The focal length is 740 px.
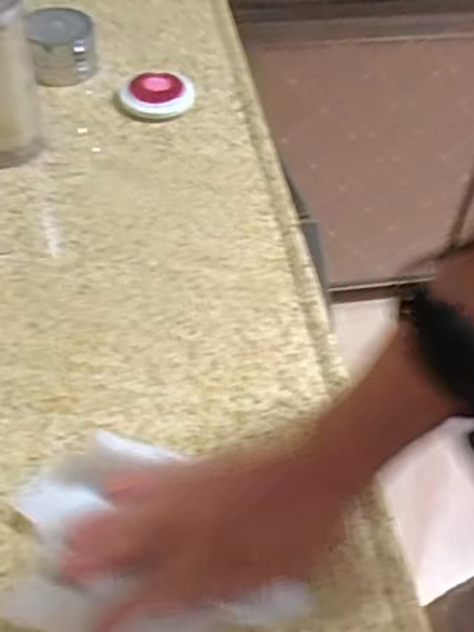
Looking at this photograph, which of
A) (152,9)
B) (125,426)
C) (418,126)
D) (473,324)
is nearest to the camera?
(473,324)

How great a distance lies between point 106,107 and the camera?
2.314 ft

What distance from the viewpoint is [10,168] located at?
650 millimetres

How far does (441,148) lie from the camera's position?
124.2 centimetres

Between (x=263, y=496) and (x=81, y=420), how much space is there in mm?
150

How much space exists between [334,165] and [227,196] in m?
0.627

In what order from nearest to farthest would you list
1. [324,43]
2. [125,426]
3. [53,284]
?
[125,426], [53,284], [324,43]

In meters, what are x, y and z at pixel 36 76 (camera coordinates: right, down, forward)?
(-0.197, -0.235, 0.723)

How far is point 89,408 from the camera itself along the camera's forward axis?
1.661ft

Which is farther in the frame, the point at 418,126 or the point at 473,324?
the point at 418,126

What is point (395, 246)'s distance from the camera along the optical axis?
1.420 meters

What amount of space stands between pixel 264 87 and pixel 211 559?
2.681 ft

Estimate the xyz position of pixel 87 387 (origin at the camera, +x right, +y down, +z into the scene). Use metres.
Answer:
(-0.102, 0.049, 0.515)

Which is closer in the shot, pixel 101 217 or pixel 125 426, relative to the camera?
pixel 125 426

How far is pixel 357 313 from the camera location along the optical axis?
1.510m

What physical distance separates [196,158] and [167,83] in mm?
98

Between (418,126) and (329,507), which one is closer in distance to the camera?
(329,507)

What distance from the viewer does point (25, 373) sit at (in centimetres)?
51.9

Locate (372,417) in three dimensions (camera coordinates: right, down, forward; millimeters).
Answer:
(74, 56, 409)

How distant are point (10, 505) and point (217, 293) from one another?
21.1 cm

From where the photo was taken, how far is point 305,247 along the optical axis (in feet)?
1.963

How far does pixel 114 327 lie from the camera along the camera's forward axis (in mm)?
546

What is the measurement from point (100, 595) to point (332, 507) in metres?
0.138
